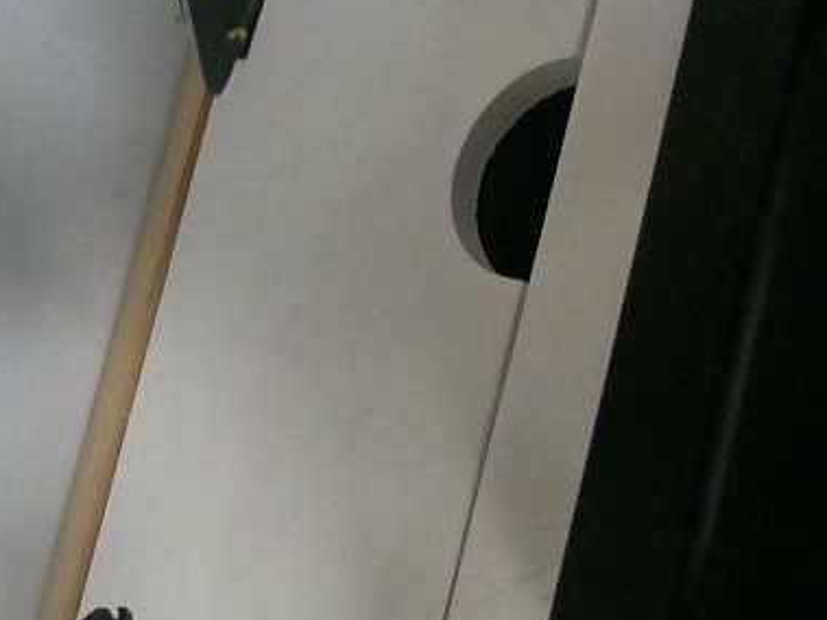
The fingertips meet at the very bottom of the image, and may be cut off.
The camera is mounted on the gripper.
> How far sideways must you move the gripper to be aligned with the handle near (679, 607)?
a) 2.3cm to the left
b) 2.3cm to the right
b
